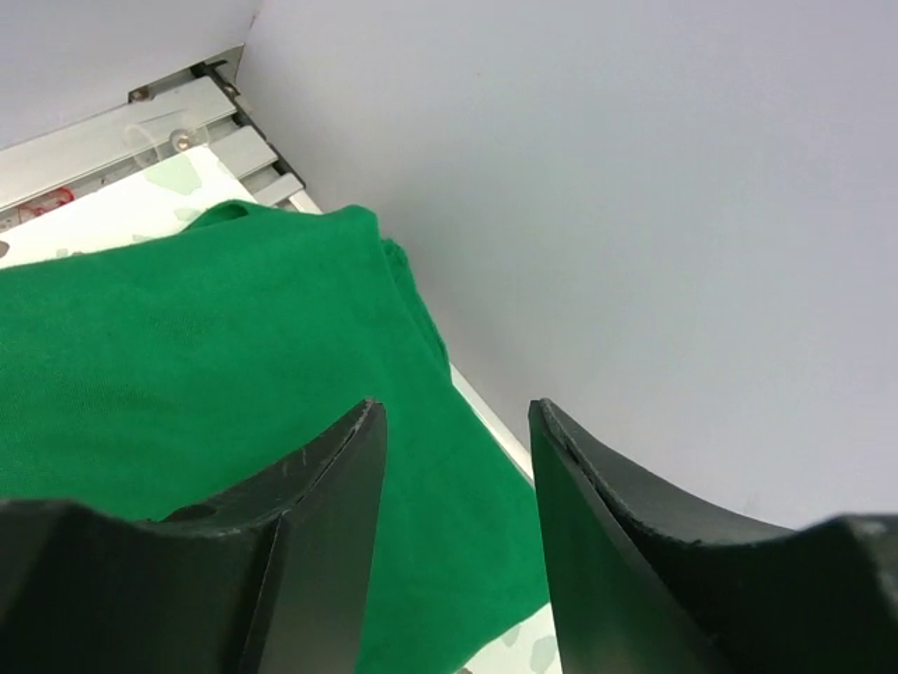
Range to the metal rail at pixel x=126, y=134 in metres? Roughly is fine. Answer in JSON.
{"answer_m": 0.24}
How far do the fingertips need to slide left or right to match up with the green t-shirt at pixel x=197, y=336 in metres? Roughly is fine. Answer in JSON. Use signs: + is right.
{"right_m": -0.09}
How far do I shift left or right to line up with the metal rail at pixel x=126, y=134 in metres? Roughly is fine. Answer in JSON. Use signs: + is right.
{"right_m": -0.14}
